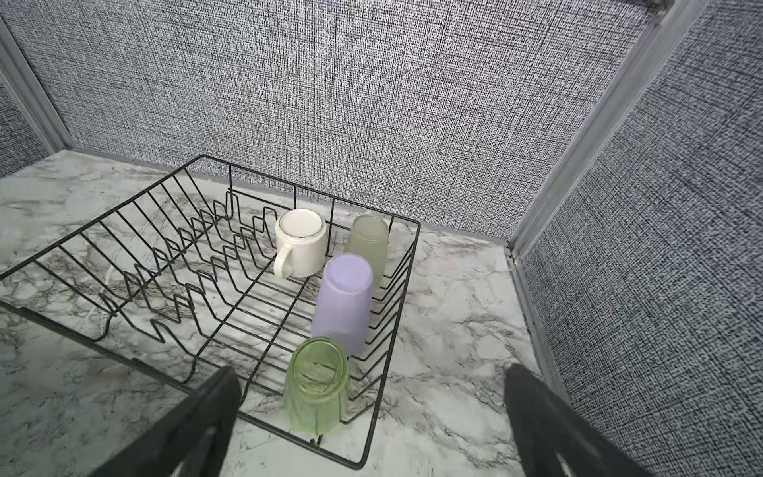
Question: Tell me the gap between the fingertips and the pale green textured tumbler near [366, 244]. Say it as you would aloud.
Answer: three hundred five millimetres

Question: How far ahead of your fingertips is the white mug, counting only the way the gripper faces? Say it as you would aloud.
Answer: three hundred thirty-two millimetres

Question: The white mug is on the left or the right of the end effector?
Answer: left

